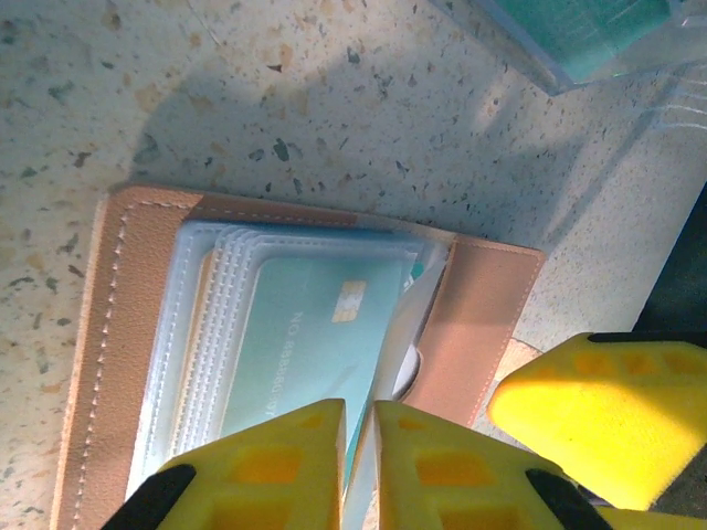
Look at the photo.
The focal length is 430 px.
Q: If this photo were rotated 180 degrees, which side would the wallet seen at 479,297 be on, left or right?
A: left
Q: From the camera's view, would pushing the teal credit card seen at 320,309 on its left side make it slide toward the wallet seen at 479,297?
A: yes
